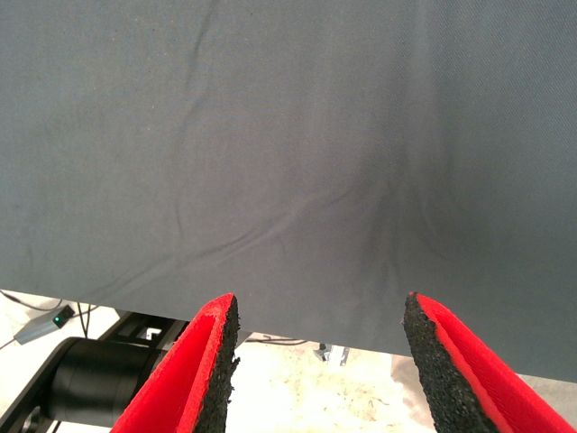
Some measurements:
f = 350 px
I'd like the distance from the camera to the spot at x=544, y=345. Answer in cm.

It's roughly 29.7 centimetres from the lens.

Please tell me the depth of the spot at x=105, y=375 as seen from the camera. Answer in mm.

That's 536 millimetres.

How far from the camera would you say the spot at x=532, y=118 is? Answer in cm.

Somewhere near 22.4 centimetres.

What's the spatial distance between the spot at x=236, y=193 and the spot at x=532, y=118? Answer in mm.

Straight line: 204 millimetres.

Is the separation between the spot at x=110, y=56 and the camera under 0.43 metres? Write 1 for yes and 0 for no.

1

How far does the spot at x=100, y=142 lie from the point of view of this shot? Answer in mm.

237 millimetres.

